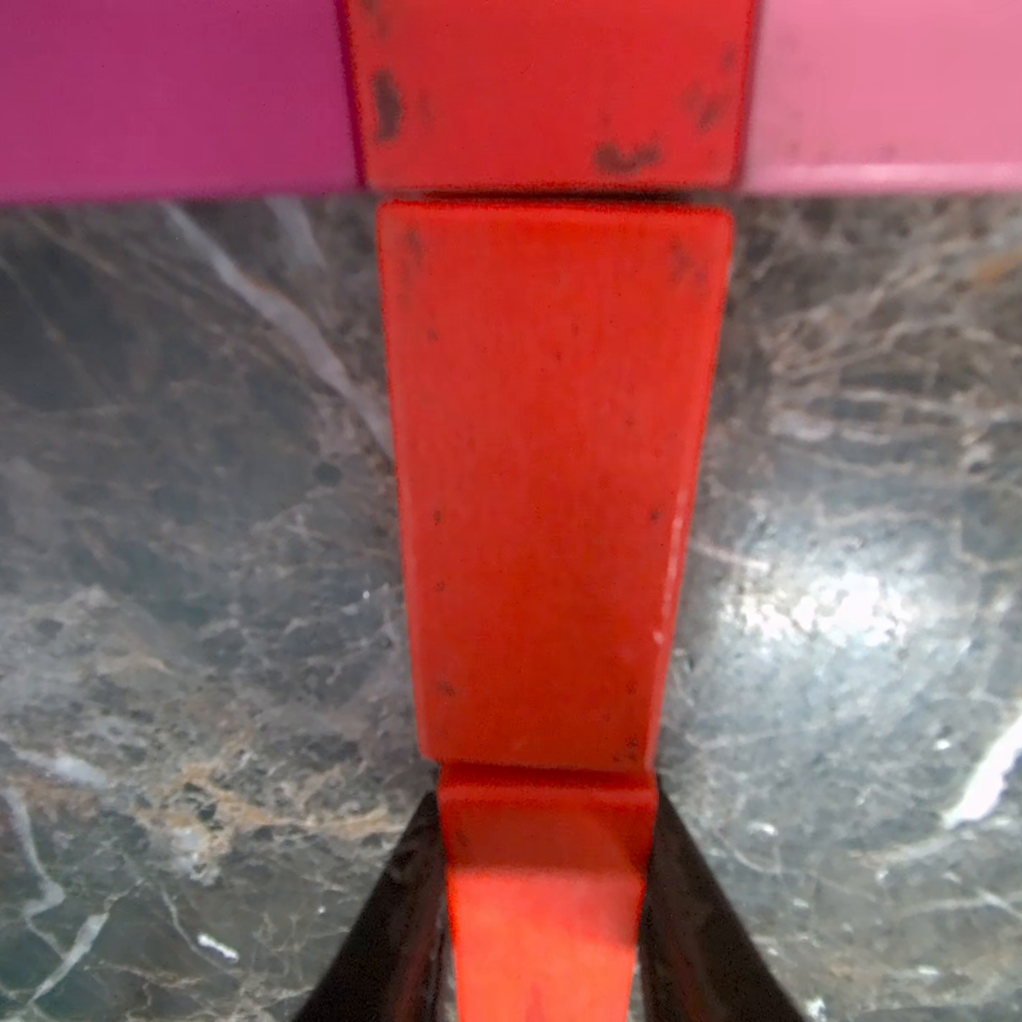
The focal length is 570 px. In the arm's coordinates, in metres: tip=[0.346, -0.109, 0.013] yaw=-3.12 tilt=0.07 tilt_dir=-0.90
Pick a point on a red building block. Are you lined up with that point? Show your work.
Red building block: pixel (546, 849)
Where the gripper would land: (543, 819)
Offset right in the picture ≈ 0.001 m
Offset up in the picture ≈ 0.011 m (measured in the arm's xy plane; from this camera angle, the point appears below the landing spot)
Picture right, in the arm's axes = (cos(yaw), sin(yaw)) = (cos(-3.12), sin(-3.12)) = (-1.000, -0.022)
Picture up, in the arm's axes = (-sin(yaw), cos(yaw)) = (0.022, -1.000)
Move = offset right × picture right + offset up × picture up = 0.001 × (-1.000, -0.022) + 0.011 × (0.022, -1.000) = (-0.001, -0.011) m
Target = tip + move = (0.346, -0.109) + (-0.001, -0.011) = (0.345, -0.120) m
Distance to move = √((-0.001)² + (-0.011)²) = 0.011 m
Lined up (within 0.02 m)? 0.011 < 0.02, so yes
